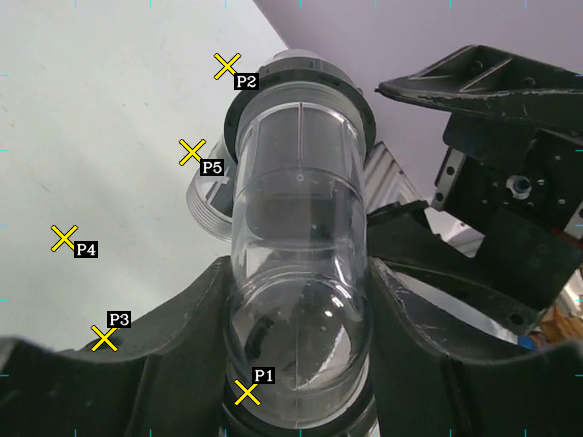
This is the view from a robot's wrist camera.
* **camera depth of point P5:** 49 cm
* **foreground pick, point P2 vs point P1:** Point P1
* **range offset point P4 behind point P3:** 28 cm
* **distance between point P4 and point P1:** 31 cm
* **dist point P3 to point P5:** 43 cm
